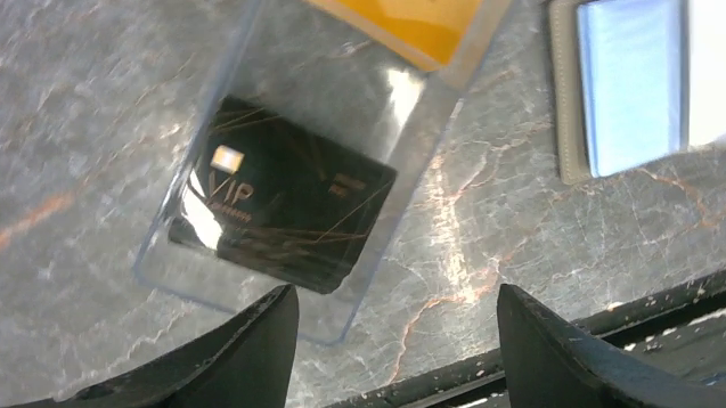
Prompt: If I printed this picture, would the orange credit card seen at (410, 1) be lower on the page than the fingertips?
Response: no

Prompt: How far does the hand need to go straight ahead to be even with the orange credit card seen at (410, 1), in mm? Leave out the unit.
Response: 143

